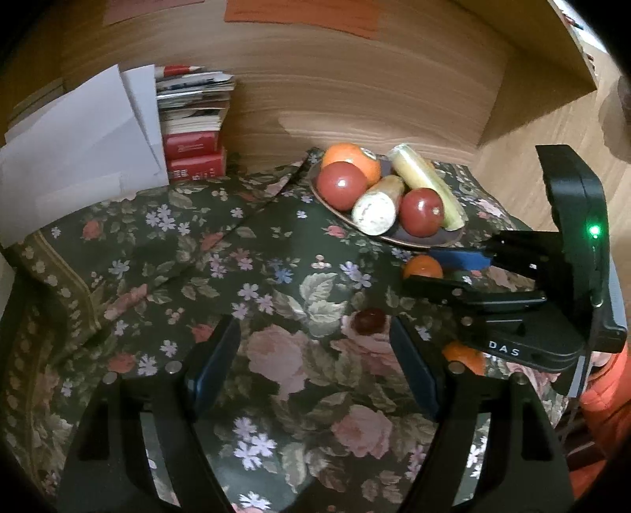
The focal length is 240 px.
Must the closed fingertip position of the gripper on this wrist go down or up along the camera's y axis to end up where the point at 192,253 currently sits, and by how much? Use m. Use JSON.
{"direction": "up", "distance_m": 0.036}

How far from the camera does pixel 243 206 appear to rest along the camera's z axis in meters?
0.218

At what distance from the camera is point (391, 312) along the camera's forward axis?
0.593 ft

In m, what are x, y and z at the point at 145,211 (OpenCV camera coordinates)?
(-0.151, -0.038, 0.174)

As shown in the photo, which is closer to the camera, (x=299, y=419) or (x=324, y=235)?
(x=299, y=419)

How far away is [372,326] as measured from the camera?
0.547 feet

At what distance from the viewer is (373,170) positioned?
24.0 cm

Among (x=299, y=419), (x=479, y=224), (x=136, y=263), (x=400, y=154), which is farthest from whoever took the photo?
(x=479, y=224)

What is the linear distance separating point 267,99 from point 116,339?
0.326 metres

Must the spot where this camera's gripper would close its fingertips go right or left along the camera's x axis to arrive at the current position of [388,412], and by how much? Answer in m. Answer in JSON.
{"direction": "right", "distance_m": 0.044}

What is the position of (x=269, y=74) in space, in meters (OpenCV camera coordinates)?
(-0.062, -0.241, 0.253)

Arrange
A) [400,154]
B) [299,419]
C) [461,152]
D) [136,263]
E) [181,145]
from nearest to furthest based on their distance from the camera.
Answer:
[299,419] < [136,263] < [181,145] < [400,154] < [461,152]

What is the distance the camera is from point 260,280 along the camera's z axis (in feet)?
0.597

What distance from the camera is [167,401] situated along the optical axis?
0.169 ft

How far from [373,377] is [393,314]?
0.057m

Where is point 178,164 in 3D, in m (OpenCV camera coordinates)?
(-0.147, -0.097, 0.217)

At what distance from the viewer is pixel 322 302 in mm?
178

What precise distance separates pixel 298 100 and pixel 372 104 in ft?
0.385

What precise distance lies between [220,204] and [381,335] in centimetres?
17.7

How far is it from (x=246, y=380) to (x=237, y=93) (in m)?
0.329

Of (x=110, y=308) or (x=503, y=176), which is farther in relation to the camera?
(x=503, y=176)

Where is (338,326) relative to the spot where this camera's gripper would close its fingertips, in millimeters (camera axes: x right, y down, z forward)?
(16, 16, 35)

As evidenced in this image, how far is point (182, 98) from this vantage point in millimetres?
163

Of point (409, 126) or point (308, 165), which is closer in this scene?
point (308, 165)

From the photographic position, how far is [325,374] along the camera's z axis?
0.446 ft

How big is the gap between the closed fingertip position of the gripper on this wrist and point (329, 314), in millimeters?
44

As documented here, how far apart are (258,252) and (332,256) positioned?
6.4cm
